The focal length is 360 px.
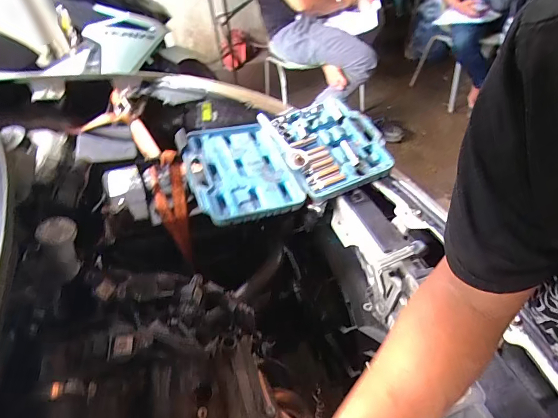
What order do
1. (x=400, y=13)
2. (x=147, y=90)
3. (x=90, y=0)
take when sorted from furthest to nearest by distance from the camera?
(x=400, y=13)
(x=90, y=0)
(x=147, y=90)

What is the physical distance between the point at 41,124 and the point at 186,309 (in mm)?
665

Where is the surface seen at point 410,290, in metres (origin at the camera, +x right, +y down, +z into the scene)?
(0.204, 0.127, 0.561)

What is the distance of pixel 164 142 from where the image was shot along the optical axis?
1.061 metres

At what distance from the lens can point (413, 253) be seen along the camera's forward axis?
0.575m

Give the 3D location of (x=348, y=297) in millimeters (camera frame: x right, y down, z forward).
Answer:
(132, 168, 687)

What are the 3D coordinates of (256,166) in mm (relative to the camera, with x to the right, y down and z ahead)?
(-45, -86, 715)

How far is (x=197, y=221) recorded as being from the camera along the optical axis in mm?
737

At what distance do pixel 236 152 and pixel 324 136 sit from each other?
7.46 inches

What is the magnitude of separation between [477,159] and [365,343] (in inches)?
18.62

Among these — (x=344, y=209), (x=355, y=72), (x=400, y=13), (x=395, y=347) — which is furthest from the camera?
(x=400, y=13)

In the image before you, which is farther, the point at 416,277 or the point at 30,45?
the point at 30,45

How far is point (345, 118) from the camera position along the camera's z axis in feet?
2.589

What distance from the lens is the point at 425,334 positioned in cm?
34.5

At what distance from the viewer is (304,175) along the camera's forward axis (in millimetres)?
695

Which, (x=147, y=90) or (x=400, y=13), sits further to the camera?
(x=400, y=13)

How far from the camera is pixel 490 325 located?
0.348m

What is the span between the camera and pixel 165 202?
0.698 metres

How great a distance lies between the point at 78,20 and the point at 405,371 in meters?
1.984

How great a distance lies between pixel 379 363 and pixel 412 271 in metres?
0.254

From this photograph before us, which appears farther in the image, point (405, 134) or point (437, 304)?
point (405, 134)

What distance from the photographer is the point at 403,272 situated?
1.891ft

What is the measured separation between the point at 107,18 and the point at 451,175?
195.0 centimetres
